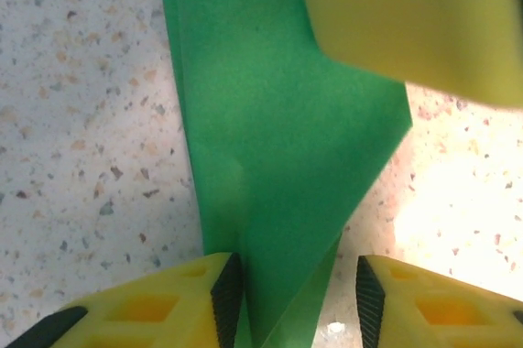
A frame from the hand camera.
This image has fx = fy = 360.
In the gripper's camera frame, the direction toward the green paper located at (294, 130) is up.
The remaining forward travel before the fingers are even with the green paper located at (294, 130) is 1.7 cm.
